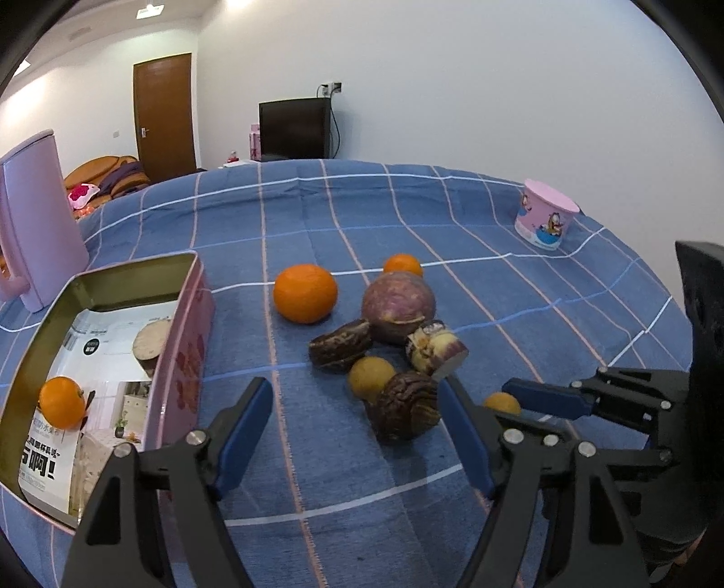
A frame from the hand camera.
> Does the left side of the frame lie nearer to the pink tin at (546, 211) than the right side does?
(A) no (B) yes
(A) no
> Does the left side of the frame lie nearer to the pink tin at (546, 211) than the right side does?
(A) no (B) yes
(A) no
